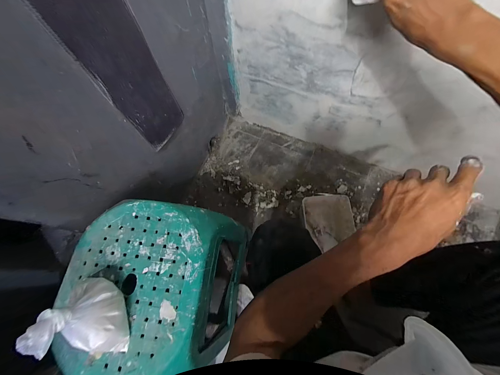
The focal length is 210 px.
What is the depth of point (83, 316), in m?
0.26
